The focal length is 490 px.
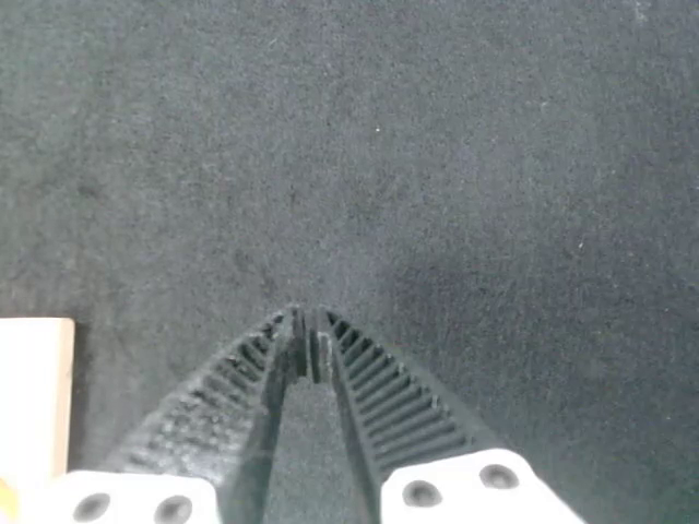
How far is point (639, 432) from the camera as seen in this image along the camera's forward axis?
0.15 meters

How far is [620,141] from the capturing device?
0.549 feet

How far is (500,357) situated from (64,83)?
0.18 m

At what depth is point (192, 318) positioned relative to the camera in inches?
6.58

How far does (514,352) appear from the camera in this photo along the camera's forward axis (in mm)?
160

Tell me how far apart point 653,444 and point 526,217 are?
0.08 metres

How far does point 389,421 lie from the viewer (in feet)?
0.30

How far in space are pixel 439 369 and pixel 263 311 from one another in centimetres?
6.1

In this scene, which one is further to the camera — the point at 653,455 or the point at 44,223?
the point at 44,223

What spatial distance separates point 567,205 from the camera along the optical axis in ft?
0.54

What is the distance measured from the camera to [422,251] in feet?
0.55

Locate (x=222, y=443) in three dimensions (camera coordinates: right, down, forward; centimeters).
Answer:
(-2.0, 3.2, 8.5)

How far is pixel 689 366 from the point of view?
0.16 metres

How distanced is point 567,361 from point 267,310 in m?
0.10

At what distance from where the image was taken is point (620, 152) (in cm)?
16.7

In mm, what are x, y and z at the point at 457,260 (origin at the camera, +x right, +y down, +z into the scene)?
(38, 2, 165)

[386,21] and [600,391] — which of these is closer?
[600,391]

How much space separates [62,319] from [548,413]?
0.16 m

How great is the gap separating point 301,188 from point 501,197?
6.8 centimetres

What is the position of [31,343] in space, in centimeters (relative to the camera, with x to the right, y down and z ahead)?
(-10.1, 2.9, 16.2)
